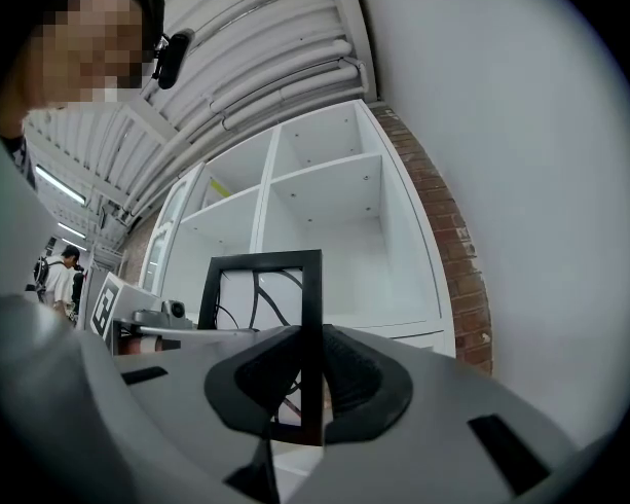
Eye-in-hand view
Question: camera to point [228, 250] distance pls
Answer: 652 mm

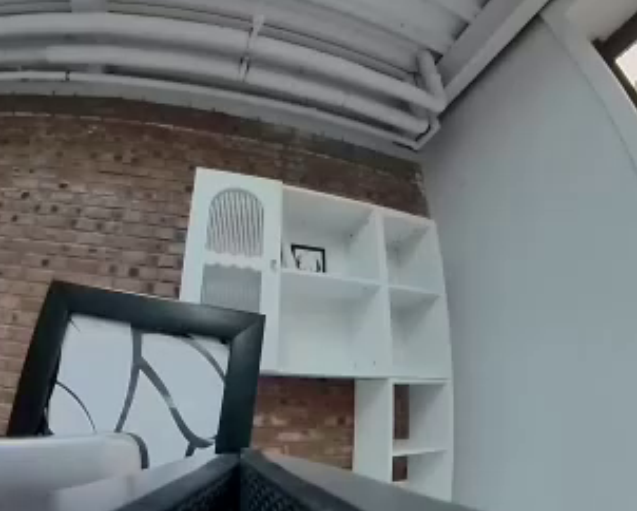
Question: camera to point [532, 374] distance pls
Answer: 1134 mm

